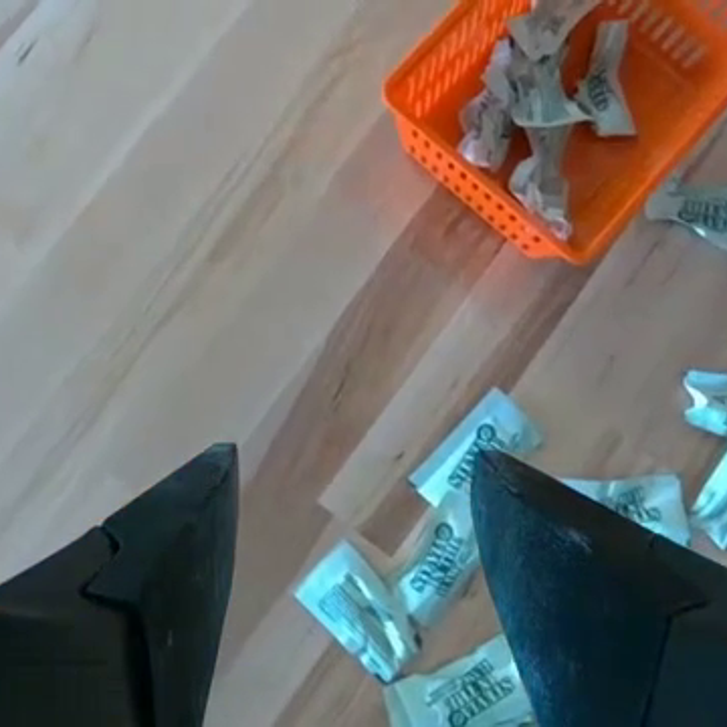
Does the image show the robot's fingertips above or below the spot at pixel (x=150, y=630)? In the image, the robot's fingertips are above the spot at pixel (x=150, y=630).
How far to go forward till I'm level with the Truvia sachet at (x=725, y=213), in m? About 0.234 m.
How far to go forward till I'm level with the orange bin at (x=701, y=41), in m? About 0.251 m.
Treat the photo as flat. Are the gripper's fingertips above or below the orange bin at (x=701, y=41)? In the photo, the gripper's fingertips are below the orange bin at (x=701, y=41).
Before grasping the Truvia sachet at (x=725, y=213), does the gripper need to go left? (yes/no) no
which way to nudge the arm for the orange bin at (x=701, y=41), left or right Right, as far as I can tell.
